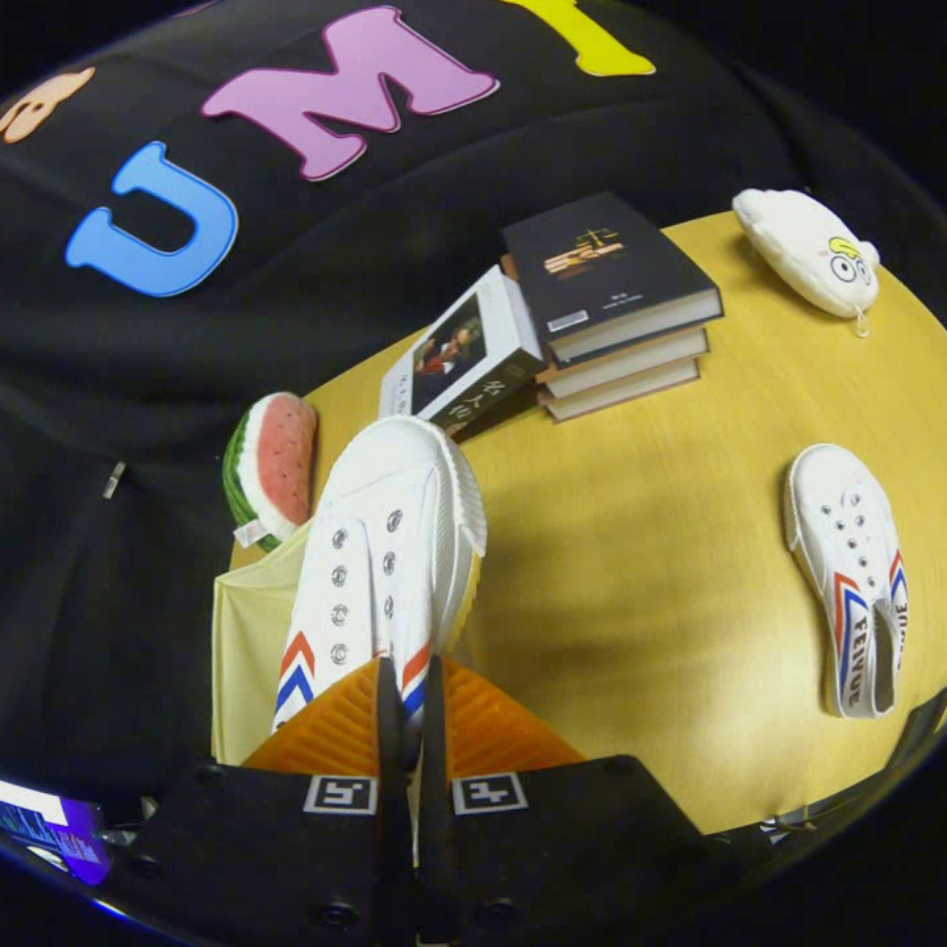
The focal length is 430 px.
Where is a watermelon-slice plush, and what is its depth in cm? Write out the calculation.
Pixel: (266, 458)
Edge pixels: (224, 467), (310, 474)
Apparent size = √((310 − 224)² + (474 − 467)²) = 86 px
Actual size ≈ 13.1 cm
Depth = focal length × actual size ÷ apparent size = 430 × 13.1 ÷ 86 = 65.5 cm
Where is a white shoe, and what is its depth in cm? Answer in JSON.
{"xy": [418, 600], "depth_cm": 13.3}
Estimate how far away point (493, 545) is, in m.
0.428
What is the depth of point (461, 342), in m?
0.445
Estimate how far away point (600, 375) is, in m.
0.361
